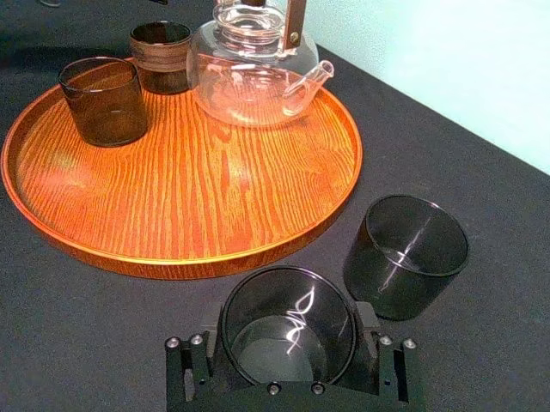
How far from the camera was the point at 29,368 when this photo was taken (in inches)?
7.44

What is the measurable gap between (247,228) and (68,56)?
0.385m

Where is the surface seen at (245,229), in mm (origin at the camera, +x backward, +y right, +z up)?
(-266, -25, -14)

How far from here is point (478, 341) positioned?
0.221 meters

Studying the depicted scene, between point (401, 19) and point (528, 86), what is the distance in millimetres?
173

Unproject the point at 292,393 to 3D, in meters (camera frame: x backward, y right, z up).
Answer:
(-0.121, 0.006, -0.065)

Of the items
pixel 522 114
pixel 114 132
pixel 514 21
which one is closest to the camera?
pixel 114 132

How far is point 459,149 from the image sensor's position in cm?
37.0

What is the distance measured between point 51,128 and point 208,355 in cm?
30.5

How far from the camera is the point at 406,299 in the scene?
8.07 inches

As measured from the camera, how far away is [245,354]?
18.7cm

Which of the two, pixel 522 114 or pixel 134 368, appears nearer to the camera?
pixel 134 368

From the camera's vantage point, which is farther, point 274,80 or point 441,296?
point 274,80

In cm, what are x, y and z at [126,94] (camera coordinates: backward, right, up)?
(-29.6, -13.2, 10.3)

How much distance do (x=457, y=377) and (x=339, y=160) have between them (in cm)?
20.6

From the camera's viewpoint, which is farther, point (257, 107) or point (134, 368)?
point (257, 107)

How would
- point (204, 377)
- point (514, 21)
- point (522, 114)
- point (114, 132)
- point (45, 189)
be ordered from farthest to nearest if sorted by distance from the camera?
point (522, 114)
point (514, 21)
point (114, 132)
point (45, 189)
point (204, 377)

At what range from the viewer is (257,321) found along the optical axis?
0.636ft

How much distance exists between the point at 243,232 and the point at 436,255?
0.462 ft

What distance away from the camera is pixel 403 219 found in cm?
24.3

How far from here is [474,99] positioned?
1.283 feet

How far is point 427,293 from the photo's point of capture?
0.657 feet

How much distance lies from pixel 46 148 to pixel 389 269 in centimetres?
31.7
